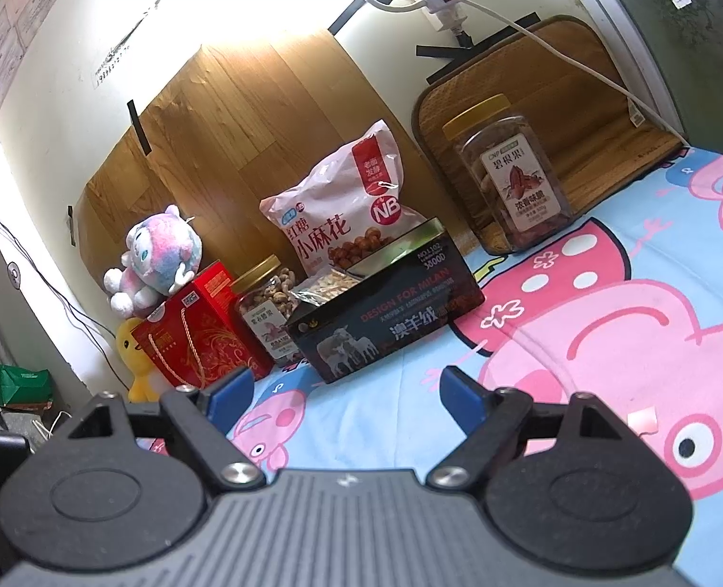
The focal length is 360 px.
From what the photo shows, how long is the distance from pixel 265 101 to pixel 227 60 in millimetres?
110

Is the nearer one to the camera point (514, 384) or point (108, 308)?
point (514, 384)

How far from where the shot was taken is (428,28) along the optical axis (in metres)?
0.42

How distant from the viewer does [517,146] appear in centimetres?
33.4

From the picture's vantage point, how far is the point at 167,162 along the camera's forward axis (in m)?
0.56

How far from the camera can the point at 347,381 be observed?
376 millimetres

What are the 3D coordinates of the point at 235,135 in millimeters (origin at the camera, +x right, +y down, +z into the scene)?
(-208, -264, 525)

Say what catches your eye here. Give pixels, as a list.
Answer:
- wall cable (545, 44)

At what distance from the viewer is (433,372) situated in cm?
29.7

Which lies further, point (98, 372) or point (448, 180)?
point (98, 372)

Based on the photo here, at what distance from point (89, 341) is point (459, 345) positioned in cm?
91.8

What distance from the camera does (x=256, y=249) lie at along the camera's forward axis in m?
0.61

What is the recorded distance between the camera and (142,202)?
1.970 ft

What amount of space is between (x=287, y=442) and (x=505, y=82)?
21.50 inches

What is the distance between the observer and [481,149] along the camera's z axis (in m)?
0.35

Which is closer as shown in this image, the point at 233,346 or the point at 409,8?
the point at 409,8

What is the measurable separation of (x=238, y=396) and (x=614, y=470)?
0.385 ft

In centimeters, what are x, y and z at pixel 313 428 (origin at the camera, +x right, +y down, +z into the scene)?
(-4.6, 13.2, 32.9)
